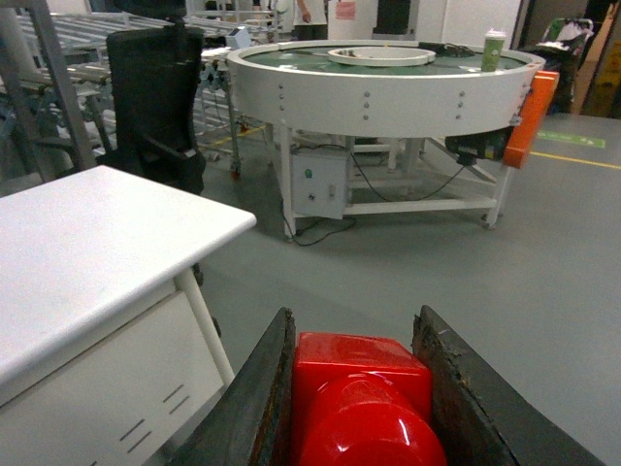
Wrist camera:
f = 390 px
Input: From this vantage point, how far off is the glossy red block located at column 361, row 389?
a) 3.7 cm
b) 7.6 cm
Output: b) 7.6 cm
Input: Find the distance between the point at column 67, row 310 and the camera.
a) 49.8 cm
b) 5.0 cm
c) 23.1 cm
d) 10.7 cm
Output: a) 49.8 cm
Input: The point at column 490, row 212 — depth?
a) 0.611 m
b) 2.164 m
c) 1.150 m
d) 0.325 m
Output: b) 2.164 m
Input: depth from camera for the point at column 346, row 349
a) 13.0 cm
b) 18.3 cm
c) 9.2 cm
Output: c) 9.2 cm
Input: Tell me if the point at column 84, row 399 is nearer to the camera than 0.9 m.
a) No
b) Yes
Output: b) Yes
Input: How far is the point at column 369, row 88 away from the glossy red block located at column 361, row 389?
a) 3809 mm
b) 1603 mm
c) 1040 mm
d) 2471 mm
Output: b) 1603 mm
